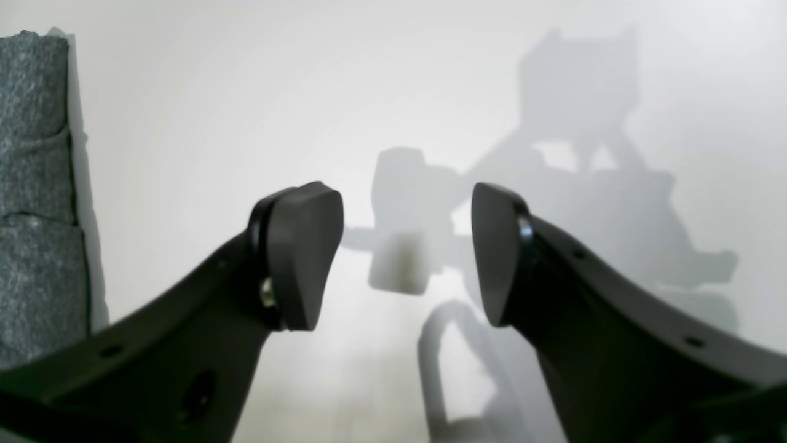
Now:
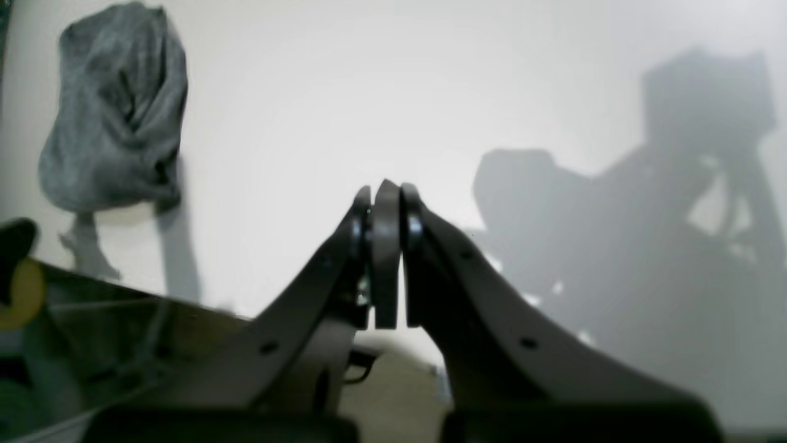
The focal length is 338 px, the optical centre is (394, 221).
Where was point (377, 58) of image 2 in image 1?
[385, 191]
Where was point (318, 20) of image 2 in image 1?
[316, 115]
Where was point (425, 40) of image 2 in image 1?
[446, 191]
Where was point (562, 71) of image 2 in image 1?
hidden
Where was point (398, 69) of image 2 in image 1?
[407, 213]
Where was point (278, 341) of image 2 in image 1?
on the gripper
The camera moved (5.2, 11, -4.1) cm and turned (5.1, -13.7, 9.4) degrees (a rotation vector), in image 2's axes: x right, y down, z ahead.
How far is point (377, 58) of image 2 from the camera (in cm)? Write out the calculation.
Match in image 1: (385, 191)
Lens distortion: small
Corrected for the turn = (385, 191) rotated by (-5.1, 13.7, -9.4) degrees = (464, 216)
Disparity in y = 216 - 58 = 158 px
Pixels from centre = 216 - 221 = -5 px
Depth = (focal length × move down - pixels from centre × move ahead) / disparity = (338 × 11 - (-5) × (-4.1)) / 158 = (3718 - 20.5) / 158 = 3697.5 / 158 = 23.4 cm
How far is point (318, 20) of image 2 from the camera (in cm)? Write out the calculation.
Match in image 1: (316, 115)
Lens distortion: small
Corrected for the turn = (316, 115) rotated by (-5.1, 13.7, -9.4) degrees = (386, 157)
Disparity in y = 157 - 20 = 137 px
Pixels from centre = 157 - 221 = -64 px
Depth = (focal length × move down - pixels from centre × move ahead) / disparity = (338 × 11 - (-64) × (-4.1)) / 137 = (3718 - 262.4) / 137 = 3455.6 / 137 = 25.2 cm
